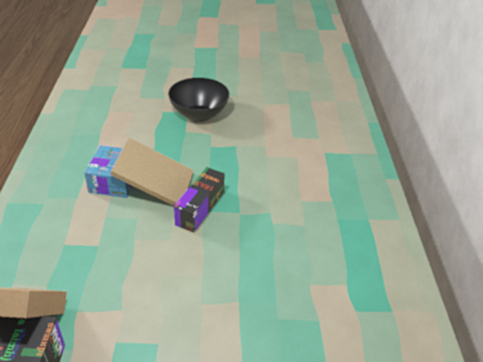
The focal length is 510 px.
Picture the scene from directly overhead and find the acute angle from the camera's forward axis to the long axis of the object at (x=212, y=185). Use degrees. 23°
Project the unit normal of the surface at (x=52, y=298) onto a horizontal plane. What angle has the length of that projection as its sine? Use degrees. 90°
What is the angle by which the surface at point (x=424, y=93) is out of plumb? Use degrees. 0°
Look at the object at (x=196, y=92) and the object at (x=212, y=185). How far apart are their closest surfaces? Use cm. 13.8 cm
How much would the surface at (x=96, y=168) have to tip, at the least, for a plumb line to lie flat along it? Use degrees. 90°
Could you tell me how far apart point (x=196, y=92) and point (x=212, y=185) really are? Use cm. 27.5 cm
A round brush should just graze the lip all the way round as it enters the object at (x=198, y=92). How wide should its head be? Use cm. 10.3 cm
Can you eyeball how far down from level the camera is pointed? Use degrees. 41°
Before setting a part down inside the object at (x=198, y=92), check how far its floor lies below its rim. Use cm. 4.2 cm
